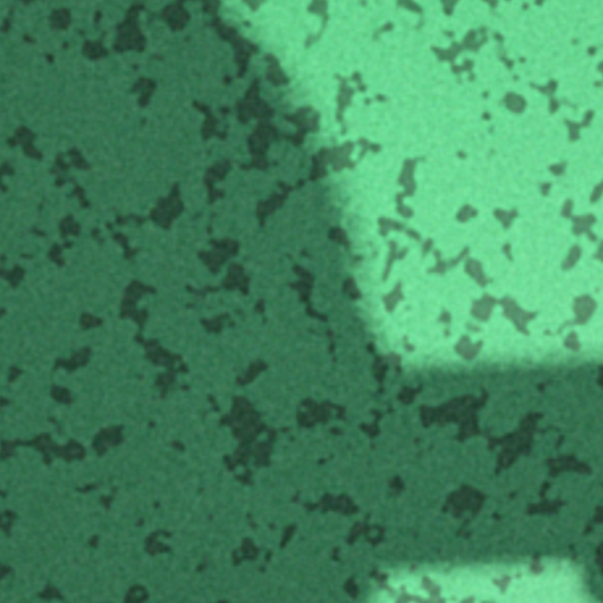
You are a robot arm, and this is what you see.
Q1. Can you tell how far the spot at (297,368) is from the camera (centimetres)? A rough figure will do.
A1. around 10 cm

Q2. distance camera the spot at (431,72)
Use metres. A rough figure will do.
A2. around 0.10 m

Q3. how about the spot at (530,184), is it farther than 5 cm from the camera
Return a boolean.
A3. true

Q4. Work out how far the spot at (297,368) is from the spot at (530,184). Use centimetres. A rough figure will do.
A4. around 3 cm

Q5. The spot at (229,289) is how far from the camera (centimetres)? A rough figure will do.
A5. around 10 cm

